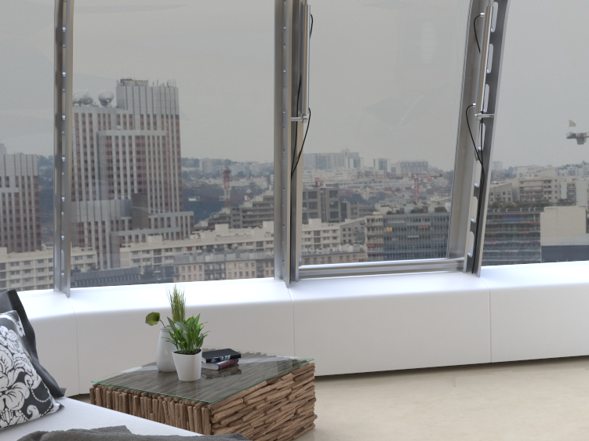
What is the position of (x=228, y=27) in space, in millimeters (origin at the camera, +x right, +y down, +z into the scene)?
(-468, -1371, 4953)

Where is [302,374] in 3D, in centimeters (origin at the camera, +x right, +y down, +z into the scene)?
(5, 90, 407)

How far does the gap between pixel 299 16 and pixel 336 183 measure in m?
1.34

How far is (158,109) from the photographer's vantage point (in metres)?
5.06

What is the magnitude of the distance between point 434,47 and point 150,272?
2.77m

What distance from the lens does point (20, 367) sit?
313cm

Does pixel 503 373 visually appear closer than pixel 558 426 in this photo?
No

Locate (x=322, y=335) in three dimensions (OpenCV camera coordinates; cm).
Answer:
(21, 86, 517)

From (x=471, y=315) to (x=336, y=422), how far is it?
1612mm

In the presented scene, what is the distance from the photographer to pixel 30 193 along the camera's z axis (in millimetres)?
4990

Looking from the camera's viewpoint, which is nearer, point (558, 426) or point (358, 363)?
point (558, 426)

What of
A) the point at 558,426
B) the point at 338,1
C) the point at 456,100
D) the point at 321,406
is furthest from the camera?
the point at 456,100

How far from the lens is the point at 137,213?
528 centimetres

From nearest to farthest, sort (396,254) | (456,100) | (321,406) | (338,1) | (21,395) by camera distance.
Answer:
(21,395) → (321,406) → (338,1) → (456,100) → (396,254)

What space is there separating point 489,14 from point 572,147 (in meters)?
1.46

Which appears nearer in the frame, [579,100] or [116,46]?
[116,46]

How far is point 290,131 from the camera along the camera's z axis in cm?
493

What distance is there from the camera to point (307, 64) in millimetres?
4818

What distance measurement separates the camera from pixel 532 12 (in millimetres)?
5253

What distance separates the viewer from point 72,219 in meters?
5.22

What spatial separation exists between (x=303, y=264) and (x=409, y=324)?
974 mm

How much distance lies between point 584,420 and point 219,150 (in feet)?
10.1

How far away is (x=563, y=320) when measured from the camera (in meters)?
5.46
